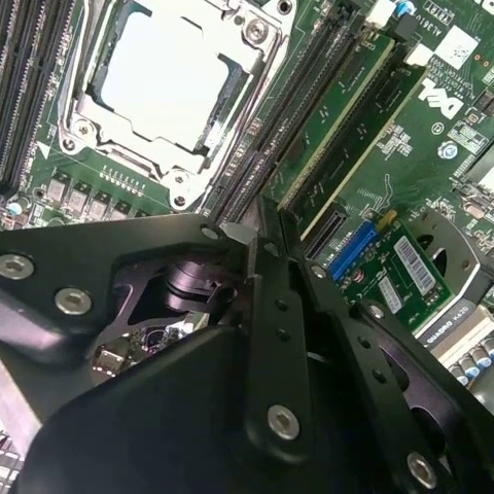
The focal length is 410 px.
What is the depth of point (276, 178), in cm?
18.7
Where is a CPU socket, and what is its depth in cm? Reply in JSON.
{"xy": [175, 81], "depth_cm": 16.3}
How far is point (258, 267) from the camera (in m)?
0.115
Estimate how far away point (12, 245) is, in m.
0.076
